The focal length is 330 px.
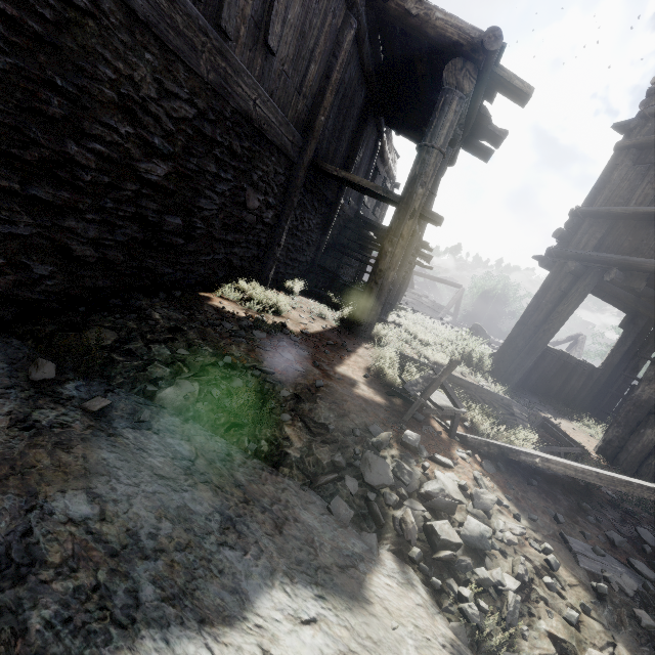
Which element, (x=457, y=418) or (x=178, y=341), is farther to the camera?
(x=457, y=418)

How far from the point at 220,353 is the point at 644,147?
815 centimetres

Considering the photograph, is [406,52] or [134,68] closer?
[134,68]

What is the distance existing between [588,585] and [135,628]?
2693 millimetres

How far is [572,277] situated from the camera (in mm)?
6348

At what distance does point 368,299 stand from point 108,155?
4122mm

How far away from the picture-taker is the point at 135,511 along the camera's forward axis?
149 centimetres

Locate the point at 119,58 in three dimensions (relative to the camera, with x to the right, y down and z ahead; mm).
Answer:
(-1561, -2014, 2455)

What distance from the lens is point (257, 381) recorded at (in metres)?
2.95

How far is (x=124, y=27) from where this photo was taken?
2.40 meters

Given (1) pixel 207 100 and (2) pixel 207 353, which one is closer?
(2) pixel 207 353

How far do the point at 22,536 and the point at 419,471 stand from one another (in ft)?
7.52

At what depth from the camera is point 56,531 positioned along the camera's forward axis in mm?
1261

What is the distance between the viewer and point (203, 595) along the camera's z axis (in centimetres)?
128

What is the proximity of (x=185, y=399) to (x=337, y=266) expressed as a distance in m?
8.84

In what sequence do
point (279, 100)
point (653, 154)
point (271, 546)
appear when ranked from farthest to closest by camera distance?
point (653, 154), point (279, 100), point (271, 546)

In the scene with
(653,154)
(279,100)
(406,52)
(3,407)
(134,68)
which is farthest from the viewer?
(406,52)

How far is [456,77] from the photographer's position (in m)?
5.29

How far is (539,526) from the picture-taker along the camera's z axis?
253cm

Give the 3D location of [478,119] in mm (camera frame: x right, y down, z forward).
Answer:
(3378, -4660, 7328)

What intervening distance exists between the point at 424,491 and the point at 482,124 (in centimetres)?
822

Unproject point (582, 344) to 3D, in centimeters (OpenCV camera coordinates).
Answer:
(1841, 122, 2361)

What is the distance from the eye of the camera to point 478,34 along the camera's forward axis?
5.00 metres
